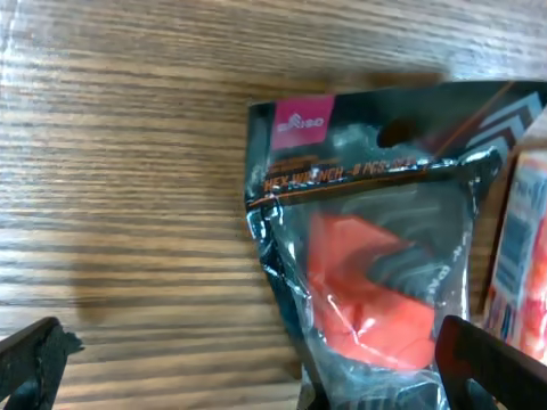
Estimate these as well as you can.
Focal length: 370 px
The z-distance from the camera to the grained wooden desk at pixel [58, 171] is 87mm.
Relative to the camera, the spot at [136, 216] sits at a depth of 96mm.
Of the spot at [275, 386] and the wrench packet at pixel [377, 228], the lower depth value goes to the wrench packet at pixel [377, 228].
Of the spot at [66, 38] and the spot at [91, 267], the more remote from the camera is the spot at [91, 267].
The spot at [537, 268] lies at roughly 113mm from the camera.
The spot at [402, 244] sits 102mm from the camera.
